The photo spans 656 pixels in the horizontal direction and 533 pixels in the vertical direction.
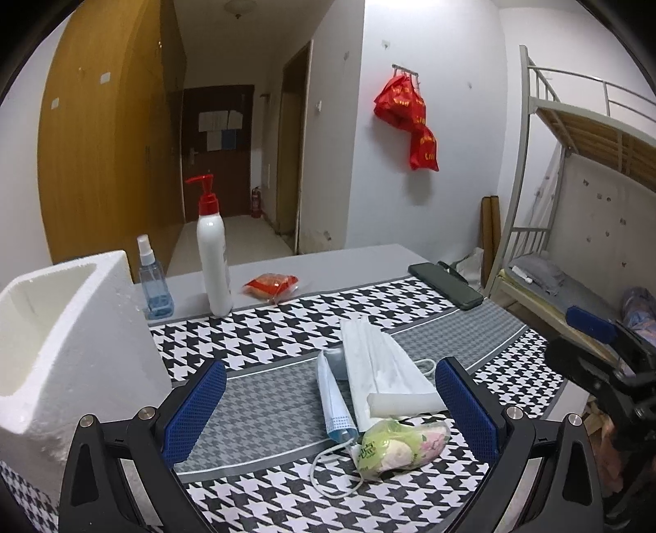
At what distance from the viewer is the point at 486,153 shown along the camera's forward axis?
1633 millimetres

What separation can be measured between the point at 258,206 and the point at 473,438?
3.803 metres

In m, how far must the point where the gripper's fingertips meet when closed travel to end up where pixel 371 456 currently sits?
0.105

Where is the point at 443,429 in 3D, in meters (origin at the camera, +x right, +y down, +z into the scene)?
(0.103, 0.131, 0.185)

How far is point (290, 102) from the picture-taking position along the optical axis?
214.2 cm

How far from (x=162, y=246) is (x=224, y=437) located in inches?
89.54

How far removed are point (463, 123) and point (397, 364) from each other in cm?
194.4

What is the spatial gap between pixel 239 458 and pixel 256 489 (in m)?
0.035

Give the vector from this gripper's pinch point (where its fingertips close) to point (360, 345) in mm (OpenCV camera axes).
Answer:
(33, 28, 130)

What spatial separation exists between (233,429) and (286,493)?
0.082 m

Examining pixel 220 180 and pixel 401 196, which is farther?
pixel 220 180

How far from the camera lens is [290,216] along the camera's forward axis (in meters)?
2.805

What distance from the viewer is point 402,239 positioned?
1.670 m

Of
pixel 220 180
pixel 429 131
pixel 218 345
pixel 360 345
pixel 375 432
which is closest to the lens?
pixel 375 432

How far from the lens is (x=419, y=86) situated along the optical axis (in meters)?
1.140

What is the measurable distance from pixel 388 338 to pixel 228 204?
3783 mm

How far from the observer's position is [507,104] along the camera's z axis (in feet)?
4.804

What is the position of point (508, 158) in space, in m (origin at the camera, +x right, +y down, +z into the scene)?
(1.666, -1.184, 1.698)

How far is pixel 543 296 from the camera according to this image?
1.011m

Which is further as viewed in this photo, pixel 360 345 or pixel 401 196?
pixel 401 196

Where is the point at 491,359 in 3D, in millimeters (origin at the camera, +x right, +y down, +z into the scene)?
(233, 107, 299)

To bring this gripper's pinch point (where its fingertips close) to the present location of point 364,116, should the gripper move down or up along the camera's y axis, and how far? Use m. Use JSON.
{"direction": "up", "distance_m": 0.951}

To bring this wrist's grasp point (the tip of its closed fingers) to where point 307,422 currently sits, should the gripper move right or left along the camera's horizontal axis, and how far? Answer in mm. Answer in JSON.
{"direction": "left", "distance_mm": 21}

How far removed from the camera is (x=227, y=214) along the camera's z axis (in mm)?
3549

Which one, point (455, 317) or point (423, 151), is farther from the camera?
point (423, 151)

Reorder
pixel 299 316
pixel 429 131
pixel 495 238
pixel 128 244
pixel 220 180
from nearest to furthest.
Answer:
pixel 299 316 → pixel 128 244 → pixel 429 131 → pixel 495 238 → pixel 220 180

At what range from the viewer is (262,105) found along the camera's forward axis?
9.581 ft
